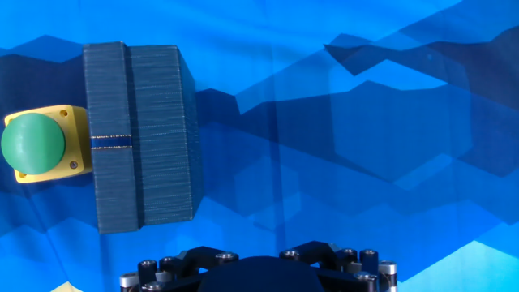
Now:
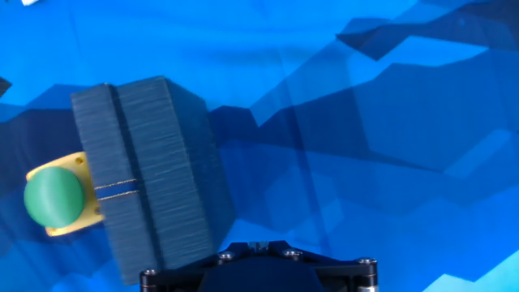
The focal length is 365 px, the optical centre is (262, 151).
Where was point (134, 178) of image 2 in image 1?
[131, 134]
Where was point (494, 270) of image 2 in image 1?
[421, 273]
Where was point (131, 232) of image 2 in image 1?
[120, 184]
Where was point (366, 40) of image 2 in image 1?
[348, 56]
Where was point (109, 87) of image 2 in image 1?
[123, 45]
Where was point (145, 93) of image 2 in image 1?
[156, 58]
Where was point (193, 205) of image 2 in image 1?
[182, 169]
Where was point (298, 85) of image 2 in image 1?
[283, 83]
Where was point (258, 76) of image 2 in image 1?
[248, 68]
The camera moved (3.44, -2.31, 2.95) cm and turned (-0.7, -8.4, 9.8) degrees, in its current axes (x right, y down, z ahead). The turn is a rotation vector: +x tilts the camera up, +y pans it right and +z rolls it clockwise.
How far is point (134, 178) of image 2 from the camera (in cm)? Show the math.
Match in image 1: (131, 134)
Lens distortion: small
Without the rotation = (131, 134) rotated by (0.7, 8.4, -9.8) degrees = (187, 148)
Disparity in x = 187 - 134 = 53 px
Pixels from centre = 187 - 262 = -75 px
Depth = (focal length * move right - pixels from centre * move ahead) / disparity = (365 * 3.44 - (-75) * 2.95) / 53 = (1255.6 - (-221.25)) / 53 = 1476.85 / 53 = 27.9 cm
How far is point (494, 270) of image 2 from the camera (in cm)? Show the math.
Match in image 1: (421, 273)
Lens distortion: small
Without the rotation = (421, 273) rotated by (0.7, 8.4, -9.8) degrees = (509, 242)
Disparity in y = 242 - 270 = -28 px
Pixels from centre = 242 - 151 = 91 px
Depth = (focal length * move down - pixels from centre * move ahead) / disparity = (365 * (-2.31) - 91 * 2.95) / (-28) = (-843.15 - 268.45) / (-28) = -1111.6 / (-28) = 39.7 cm
